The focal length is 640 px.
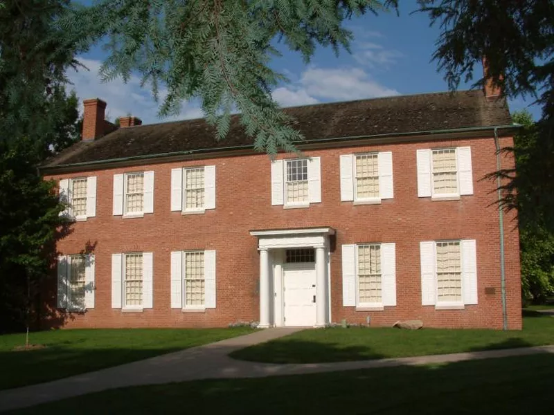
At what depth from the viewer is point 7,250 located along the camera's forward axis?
23016 millimetres

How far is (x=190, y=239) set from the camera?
74.3ft

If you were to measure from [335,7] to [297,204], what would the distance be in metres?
15.8

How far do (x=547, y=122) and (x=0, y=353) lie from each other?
13444 millimetres

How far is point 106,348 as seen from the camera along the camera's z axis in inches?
620

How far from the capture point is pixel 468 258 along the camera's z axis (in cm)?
1959

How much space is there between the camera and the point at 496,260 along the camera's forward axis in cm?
1941

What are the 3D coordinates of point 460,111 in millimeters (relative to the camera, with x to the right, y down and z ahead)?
(6071, -3179, 21375)

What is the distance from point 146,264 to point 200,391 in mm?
13803

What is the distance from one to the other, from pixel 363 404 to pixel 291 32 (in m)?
5.00

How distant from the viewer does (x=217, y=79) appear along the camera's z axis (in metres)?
4.99

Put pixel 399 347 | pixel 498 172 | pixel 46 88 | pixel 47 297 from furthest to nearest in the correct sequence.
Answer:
pixel 47 297
pixel 399 347
pixel 498 172
pixel 46 88

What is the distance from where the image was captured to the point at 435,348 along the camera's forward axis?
14.4 meters

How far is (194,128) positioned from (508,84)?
17.4 metres

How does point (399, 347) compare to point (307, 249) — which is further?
point (307, 249)

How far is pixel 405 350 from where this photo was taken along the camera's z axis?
14125 mm

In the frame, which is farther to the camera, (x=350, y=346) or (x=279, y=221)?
(x=279, y=221)

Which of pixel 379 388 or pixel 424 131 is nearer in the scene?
pixel 379 388

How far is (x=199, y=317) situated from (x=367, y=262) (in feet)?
20.0

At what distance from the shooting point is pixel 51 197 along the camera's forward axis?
24.5 meters

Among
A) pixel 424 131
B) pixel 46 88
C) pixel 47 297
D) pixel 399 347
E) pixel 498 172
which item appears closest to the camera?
pixel 46 88

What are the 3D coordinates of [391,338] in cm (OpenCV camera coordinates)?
(288, 329, 1619)

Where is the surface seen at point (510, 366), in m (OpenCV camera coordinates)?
(4.11, 2.80, 11.38)
